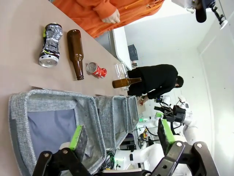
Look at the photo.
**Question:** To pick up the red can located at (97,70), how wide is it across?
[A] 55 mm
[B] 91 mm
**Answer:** [A] 55 mm

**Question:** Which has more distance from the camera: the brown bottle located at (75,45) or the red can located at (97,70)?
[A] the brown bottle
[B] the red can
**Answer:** [B] the red can

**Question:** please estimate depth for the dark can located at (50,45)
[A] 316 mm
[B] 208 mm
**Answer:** [A] 316 mm

